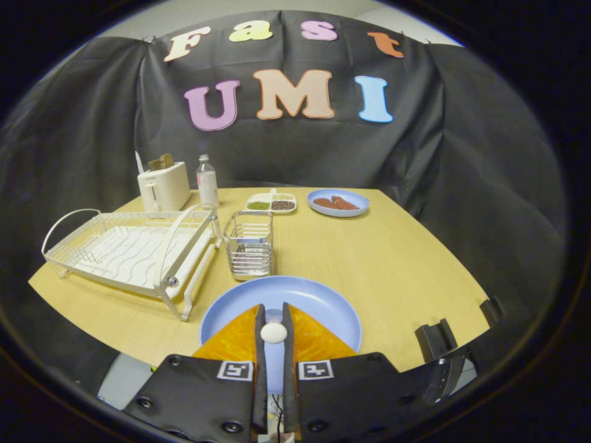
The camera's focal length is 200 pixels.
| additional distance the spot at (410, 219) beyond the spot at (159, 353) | 38.6 cm |
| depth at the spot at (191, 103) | 75.9 cm |
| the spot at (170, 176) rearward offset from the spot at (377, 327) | 29.6 cm |
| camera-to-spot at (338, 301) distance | 27.9 cm |
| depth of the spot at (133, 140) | 78.9 cm |
